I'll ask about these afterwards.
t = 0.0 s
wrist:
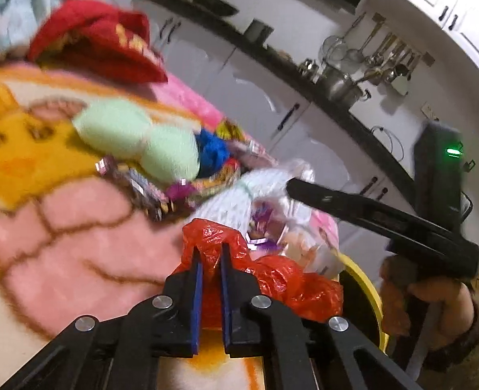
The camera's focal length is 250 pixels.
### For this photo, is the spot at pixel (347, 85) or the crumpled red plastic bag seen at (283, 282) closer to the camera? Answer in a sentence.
The crumpled red plastic bag seen at (283, 282) is nearer the lens.

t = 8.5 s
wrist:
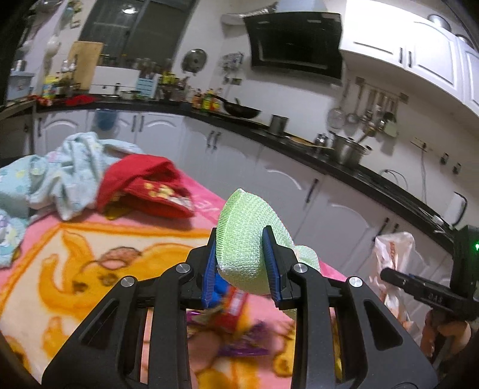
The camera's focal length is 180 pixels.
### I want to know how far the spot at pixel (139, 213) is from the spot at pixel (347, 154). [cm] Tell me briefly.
Approximately 108.8 cm.

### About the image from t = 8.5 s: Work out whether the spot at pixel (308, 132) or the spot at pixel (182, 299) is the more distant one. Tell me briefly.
The spot at pixel (308, 132) is further away.

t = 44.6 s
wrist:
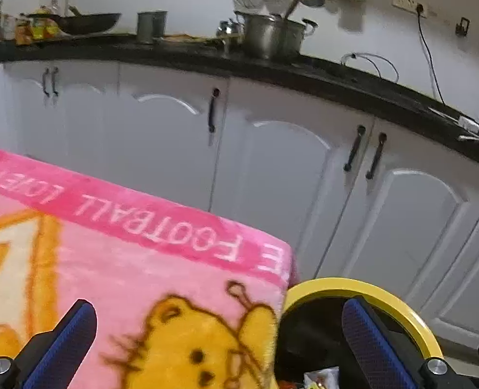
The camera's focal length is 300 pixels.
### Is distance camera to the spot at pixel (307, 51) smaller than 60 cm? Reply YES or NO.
NO

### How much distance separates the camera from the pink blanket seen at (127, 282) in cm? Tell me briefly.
The pink blanket seen at (127, 282) sits about 28.4 cm away.

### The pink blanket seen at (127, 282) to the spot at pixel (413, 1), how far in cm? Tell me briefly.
About 135.0 cm, straight-line.

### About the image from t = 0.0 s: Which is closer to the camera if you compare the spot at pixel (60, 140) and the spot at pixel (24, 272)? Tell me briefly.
The spot at pixel (24, 272) is the nearer one.

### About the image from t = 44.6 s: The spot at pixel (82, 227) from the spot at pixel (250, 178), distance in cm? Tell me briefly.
Roughly 58.4 cm in a straight line.

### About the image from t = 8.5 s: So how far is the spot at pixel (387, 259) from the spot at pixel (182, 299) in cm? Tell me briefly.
It comes to 24.5 cm.

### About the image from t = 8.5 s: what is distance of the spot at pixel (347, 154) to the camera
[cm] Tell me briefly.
96.5 cm.

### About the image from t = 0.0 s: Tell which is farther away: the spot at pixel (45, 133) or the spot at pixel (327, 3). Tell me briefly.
My answer is the spot at pixel (327, 3).

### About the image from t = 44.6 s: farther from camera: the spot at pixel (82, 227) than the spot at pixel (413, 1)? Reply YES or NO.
NO

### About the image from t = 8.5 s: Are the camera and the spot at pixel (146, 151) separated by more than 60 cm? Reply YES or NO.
YES

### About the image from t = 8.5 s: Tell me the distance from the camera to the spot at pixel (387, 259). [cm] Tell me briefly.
It's roughly 16.9 cm from the lens.

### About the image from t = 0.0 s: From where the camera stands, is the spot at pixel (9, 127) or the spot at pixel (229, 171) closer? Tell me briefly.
Pretty sure it's the spot at pixel (9, 127).

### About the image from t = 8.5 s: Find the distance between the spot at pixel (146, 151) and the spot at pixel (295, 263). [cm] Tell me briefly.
That's roughly 150.7 cm.

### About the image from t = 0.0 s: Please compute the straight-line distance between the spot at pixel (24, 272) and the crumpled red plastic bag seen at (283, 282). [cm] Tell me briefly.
Straight line: 15.1 cm.

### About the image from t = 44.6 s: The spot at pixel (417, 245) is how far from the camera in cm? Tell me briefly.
Maybe 74.6 cm.

